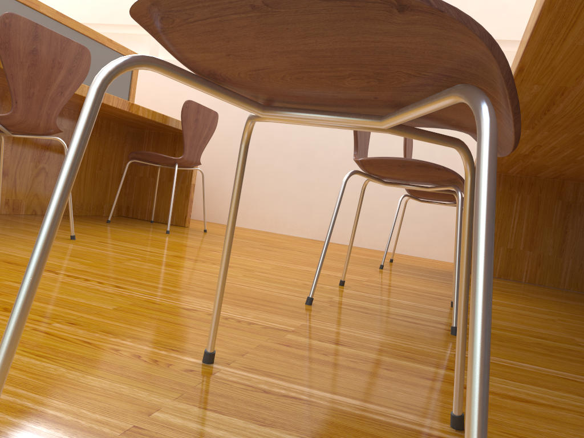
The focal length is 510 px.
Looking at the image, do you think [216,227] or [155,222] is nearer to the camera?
[155,222]

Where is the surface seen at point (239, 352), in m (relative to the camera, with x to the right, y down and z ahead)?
(-0.09, 0.22, 0.83)

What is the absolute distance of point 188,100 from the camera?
100 inches

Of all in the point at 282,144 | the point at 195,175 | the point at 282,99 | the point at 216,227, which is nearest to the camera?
the point at 282,99

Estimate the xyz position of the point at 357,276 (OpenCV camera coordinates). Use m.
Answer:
(0.26, 0.22, 1.98)

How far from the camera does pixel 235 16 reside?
341mm

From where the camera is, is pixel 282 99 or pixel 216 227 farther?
pixel 216 227

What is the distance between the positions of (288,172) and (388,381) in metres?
2.94

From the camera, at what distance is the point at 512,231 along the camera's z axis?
2.68 m

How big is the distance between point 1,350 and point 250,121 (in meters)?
0.39

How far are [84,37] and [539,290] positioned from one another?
2.67m

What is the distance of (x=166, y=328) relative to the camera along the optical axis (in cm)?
91

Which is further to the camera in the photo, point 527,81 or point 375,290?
point 375,290

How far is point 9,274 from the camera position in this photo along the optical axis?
1.15 m

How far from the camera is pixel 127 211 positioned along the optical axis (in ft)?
10.5

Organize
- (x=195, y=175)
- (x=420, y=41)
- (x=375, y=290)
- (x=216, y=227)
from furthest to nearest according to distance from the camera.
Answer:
(x=216, y=227) → (x=195, y=175) → (x=375, y=290) → (x=420, y=41)

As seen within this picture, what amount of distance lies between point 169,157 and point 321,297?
1.47 m

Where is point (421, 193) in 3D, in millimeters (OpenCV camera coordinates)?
(597, -120, 2338)

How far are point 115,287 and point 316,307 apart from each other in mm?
485

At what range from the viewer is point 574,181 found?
2593 millimetres

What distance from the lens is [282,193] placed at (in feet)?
12.1

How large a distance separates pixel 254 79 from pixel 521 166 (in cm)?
216

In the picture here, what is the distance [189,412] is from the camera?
0.58 m
